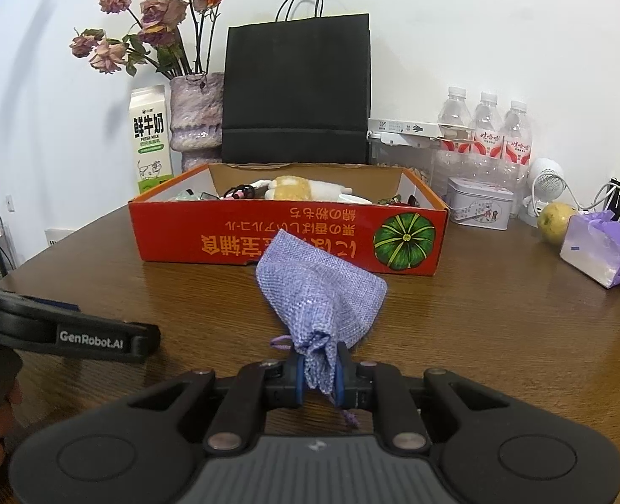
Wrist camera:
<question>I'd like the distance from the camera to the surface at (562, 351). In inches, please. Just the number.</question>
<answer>7.4</answer>
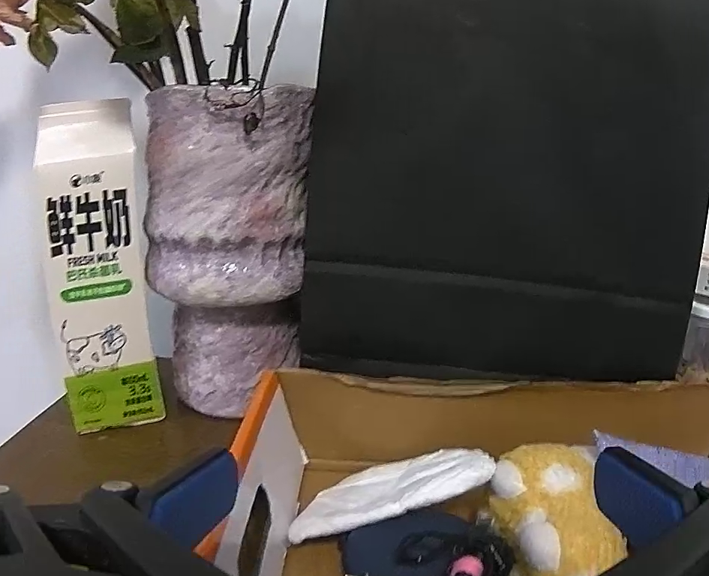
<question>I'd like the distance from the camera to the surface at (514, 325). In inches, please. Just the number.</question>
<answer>13.5</answer>
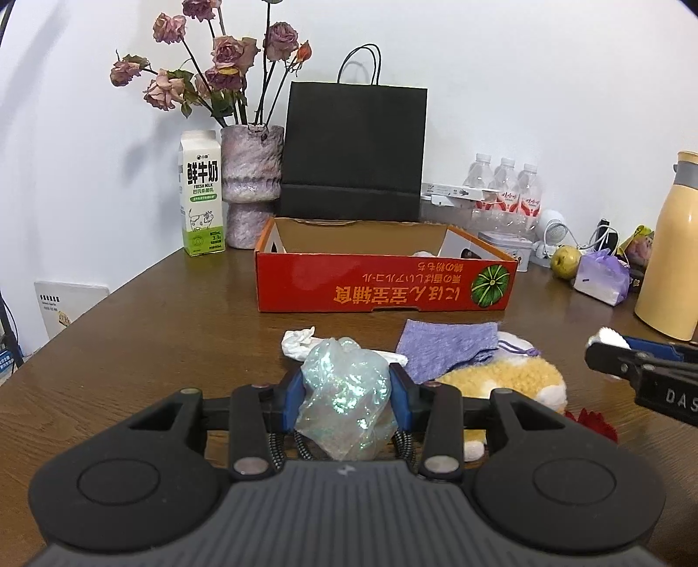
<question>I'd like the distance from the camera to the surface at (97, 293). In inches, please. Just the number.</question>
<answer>30.1</answer>
